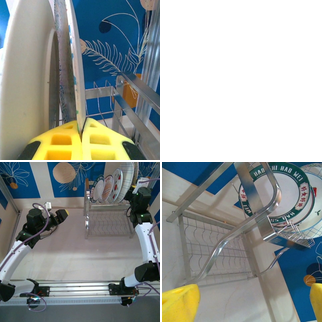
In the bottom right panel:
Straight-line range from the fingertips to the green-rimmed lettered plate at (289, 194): 11.7 inches.
